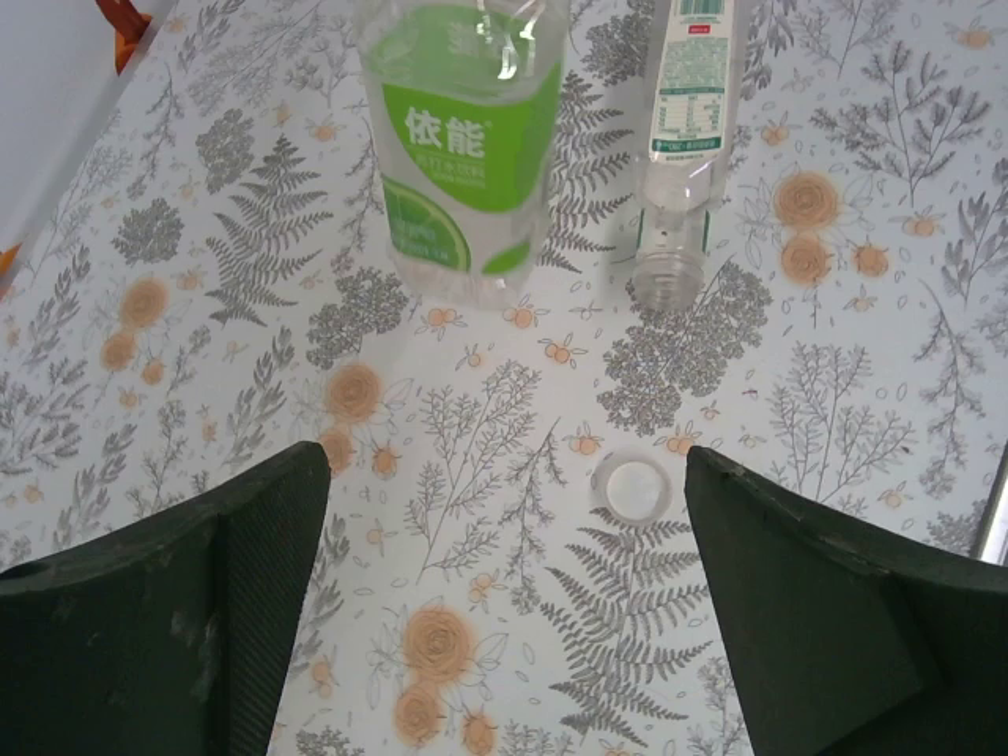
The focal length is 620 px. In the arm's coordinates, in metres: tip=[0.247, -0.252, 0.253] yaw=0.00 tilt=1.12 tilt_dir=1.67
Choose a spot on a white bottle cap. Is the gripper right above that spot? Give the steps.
White bottle cap: at (632, 484)
Spot straight below the gripper: (586, 503)
Offset right in the image ≈ 0.028 m
Offset up in the image ≈ 0.011 m
Image right, in the arm's axes = (cos(yaw), sin(yaw)) = (cos(0.00), sin(0.00)) = (1.000, 0.000)
Image up, in the arm's axes = (-sin(yaw), cos(yaw)) = (0.000, 1.000)
Move = offset right · image right + offset up · image up = 0.028 · (1.000, 0.000) + 0.011 · (0.000, 1.000) = (0.028, 0.011) m
New position = tip + move = (0.247, -0.252) + (0.028, 0.011) = (0.275, -0.241) m
Length of the move = √(0.028² + 0.011²) = 0.030 m
Lined up (within 0.02 m)? 0.030 ≥ 0.02, so no
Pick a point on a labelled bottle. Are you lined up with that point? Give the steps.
Labelled bottle: at (698, 35)
Spot straight below the gripper: (586, 503)
Offset right in the image ≈ 0.081 m
Offset up in the image ≈ 0.273 m
Image right, in the arm's axes = (cos(yaw), sin(yaw)) = (cos(0.00), sin(0.00)) = (1.000, 0.000)
Image up, in the arm's axes = (-sin(yaw), cos(yaw)) = (0.000, 1.000)
Move = offset right · image right + offset up · image up = 0.081 · (1.000, 0.000) + 0.273 · (0.000, 1.000) = (0.081, 0.273) m
New position = tip + move = (0.247, -0.252) + (0.081, 0.273) = (0.328, 0.021) m
Length of the move = √(0.081² + 0.273²) = 0.285 m
Lined up (within 0.02 m)? 0.285 ≥ 0.02, so no
